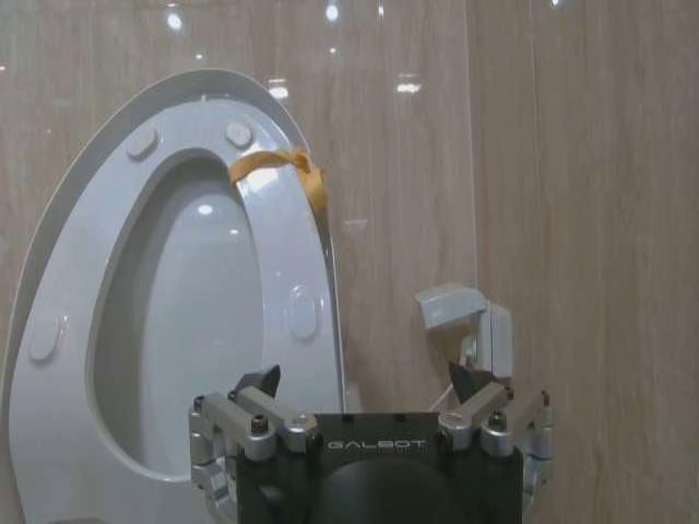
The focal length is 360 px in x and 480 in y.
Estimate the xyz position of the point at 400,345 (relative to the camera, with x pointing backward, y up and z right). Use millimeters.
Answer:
(-694, -110, 91)

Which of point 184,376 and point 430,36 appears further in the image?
point 430,36

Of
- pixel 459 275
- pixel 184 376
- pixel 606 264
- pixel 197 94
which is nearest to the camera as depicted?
pixel 606 264

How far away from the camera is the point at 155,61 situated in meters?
0.745

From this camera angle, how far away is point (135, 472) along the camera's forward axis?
378mm

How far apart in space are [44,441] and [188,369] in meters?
0.145

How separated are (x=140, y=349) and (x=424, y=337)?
476 mm

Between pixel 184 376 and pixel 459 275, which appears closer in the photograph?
pixel 184 376

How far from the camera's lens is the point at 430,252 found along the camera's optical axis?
0.700 meters

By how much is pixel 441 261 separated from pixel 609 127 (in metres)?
0.353

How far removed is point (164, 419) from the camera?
44.6 centimetres

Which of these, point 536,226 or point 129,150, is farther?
point 536,226

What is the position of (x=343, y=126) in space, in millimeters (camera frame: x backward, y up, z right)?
(-725, 221, -21)

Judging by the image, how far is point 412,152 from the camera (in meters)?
0.715

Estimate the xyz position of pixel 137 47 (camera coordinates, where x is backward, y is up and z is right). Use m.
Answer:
(-0.745, 0.355, -0.460)

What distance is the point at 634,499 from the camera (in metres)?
0.357

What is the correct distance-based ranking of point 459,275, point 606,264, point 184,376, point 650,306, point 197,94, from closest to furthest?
point 650,306 < point 606,264 < point 184,376 < point 197,94 < point 459,275

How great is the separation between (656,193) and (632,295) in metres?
0.077

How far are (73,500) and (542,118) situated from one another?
664mm

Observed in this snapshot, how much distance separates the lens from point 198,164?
0.477 m

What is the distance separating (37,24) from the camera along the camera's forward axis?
0.743 m

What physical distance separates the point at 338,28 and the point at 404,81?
163mm

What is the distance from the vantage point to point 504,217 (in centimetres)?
62.5
